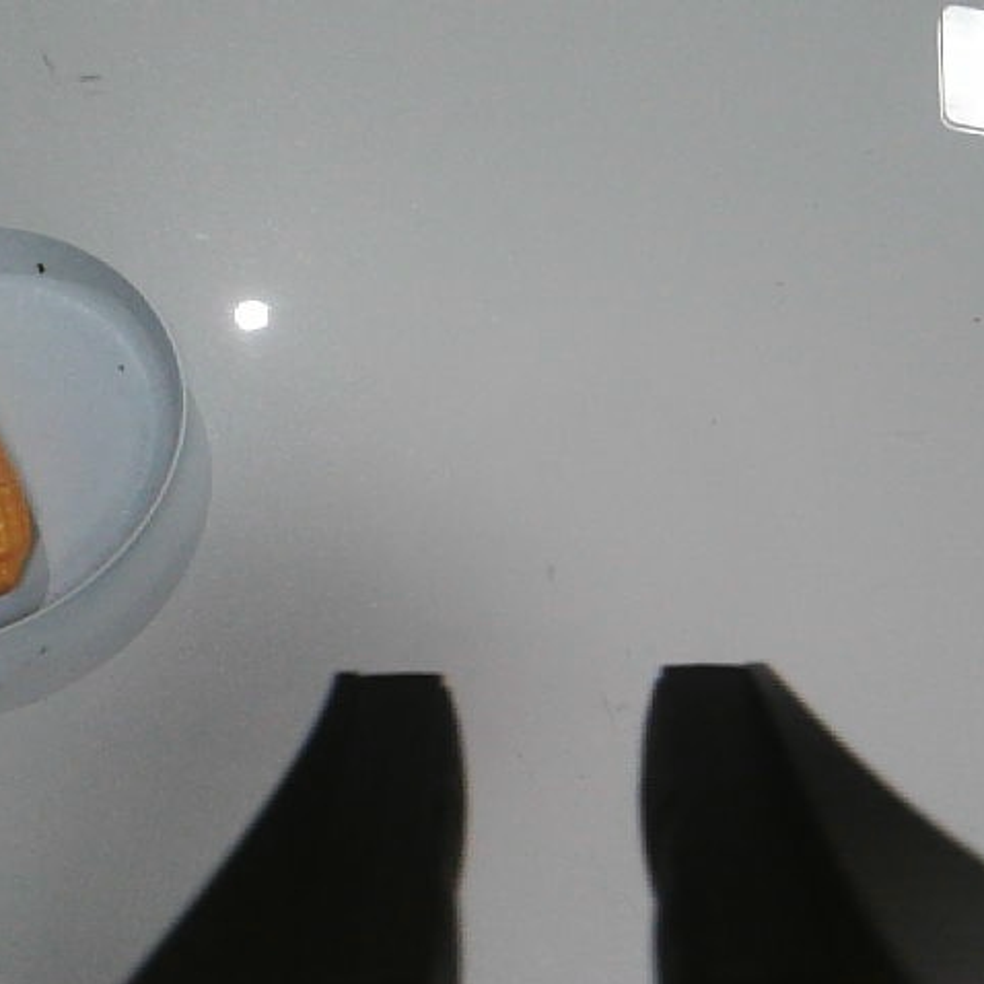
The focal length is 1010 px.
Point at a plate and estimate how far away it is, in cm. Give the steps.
Pixel: (73, 359)
Edges: (44, 237), (44, 694)
Size in the image = 694 − 237 = 457 px
Real size ≈ 19.5 cm
Depth = focal length × real size ÷ size in the image = 1010 × 19.5 ÷ 457 = 43.1 cm
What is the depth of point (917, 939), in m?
0.072
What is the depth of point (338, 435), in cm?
43.8
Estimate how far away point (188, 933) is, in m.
0.075
